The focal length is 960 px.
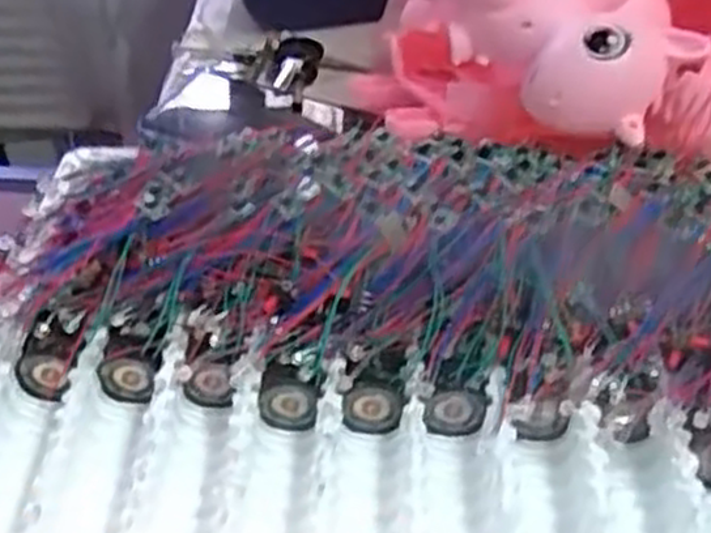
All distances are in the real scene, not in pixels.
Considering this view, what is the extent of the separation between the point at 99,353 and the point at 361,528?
0.426 feet

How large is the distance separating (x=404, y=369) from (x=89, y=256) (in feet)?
0.46

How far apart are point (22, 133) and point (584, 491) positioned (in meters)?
1.43

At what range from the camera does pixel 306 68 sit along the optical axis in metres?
0.62

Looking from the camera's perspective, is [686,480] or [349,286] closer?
[686,480]

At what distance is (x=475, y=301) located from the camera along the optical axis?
0.39 m

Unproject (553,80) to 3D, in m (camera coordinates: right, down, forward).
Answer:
(0.088, -0.082, 0.440)

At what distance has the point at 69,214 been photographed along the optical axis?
1.392 ft

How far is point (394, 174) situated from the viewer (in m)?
0.44

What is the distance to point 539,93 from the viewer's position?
0.44 metres

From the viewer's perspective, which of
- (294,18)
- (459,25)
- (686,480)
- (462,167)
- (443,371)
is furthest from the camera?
(294,18)

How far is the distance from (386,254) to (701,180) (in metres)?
0.14

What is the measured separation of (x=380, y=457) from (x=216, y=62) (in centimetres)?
33.6

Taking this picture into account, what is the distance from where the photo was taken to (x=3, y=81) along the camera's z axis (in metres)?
1.55

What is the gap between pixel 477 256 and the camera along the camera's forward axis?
0.40 metres

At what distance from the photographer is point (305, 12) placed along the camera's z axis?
669 millimetres

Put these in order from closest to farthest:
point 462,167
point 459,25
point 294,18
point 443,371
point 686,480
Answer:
point 686,480 < point 443,371 < point 462,167 < point 459,25 < point 294,18

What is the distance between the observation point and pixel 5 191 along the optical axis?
1.02m

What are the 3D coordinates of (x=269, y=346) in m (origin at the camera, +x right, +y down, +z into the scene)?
(-0.035, 0.033, 0.389)

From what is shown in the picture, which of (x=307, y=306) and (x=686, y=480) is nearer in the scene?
(x=686, y=480)

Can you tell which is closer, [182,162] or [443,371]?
[443,371]

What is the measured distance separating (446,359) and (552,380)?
0.140ft

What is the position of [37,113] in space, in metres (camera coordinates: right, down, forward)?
(-0.516, -0.246, 1.571)
